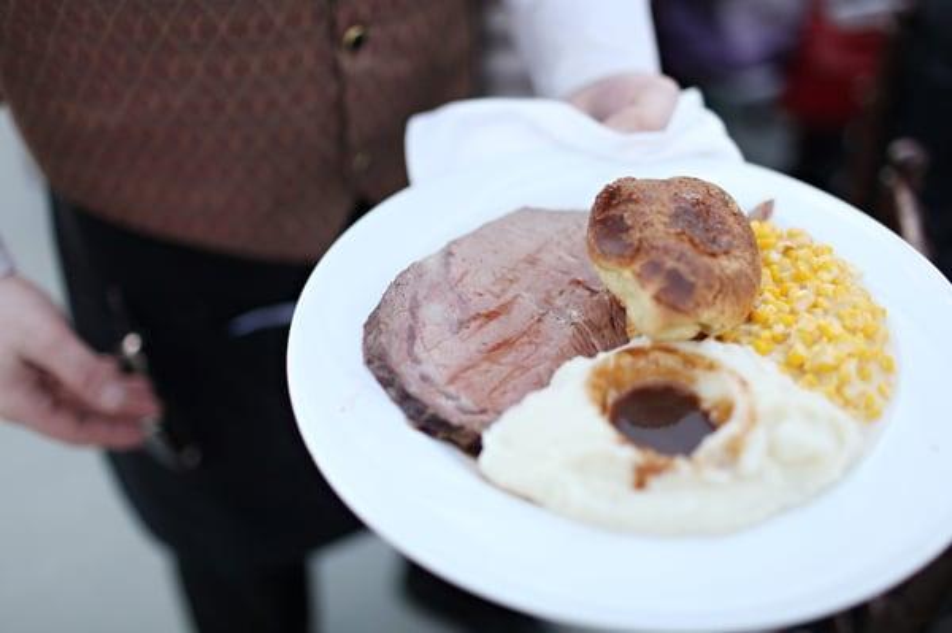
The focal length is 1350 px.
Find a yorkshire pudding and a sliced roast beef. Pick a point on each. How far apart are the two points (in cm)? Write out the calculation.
Yorkshire pudding: pixel (675, 256), depth ≈ 49.9 cm
Sliced roast beef: pixel (487, 321), depth ≈ 53.8 cm
Gap in the image plane ≈ 7.3 cm
Depth gap = 53.8 − 49.9 = 3.9 cm
Straight-line distance = √(gap in the image plane² + depth gap²) = √(7.3² + 3.9²) = 8.3 cm
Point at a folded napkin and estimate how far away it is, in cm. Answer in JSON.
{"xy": [552, 134], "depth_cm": 61.3}
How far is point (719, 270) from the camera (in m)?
0.500
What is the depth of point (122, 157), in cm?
63.4
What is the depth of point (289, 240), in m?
0.678
